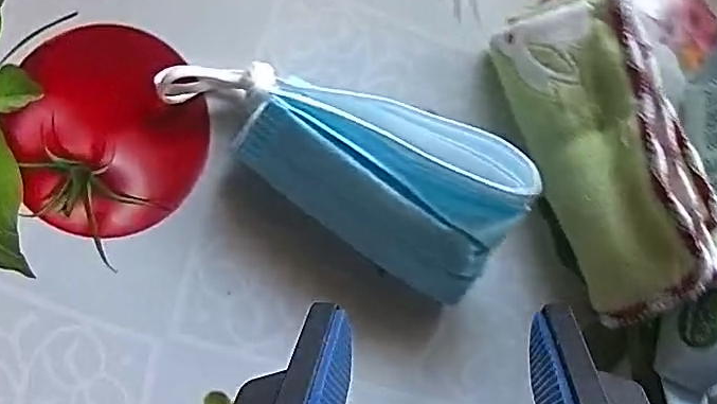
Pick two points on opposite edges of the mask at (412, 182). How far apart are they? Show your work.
Real size ~ 9.2 cm
Edge pixels: (255, 68), (499, 245)
Size in the image = sqrt((499 - 255)**2 + (245 - 68)**2) = 301 px
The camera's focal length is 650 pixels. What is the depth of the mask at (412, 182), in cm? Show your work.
Distance from the camera = focal length * real size / size in the image = 650 * 9.2 / 301 = 19.9 cm
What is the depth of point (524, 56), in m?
0.223
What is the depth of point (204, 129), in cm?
19.5
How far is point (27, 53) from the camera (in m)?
0.175
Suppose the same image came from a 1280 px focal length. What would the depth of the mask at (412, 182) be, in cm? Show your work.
Distance from the camera = focal length * real size / size in the image = 1280 * 9.2 / 301 = 39.1 cm
